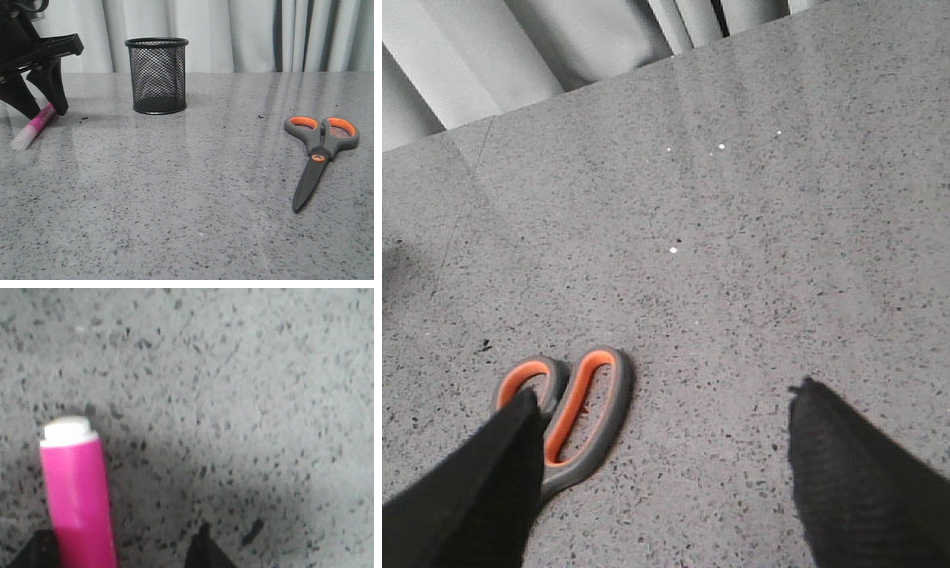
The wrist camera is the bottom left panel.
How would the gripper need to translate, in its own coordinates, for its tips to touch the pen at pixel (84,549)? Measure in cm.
left: 0.9, up: 0.8, back: 0.3
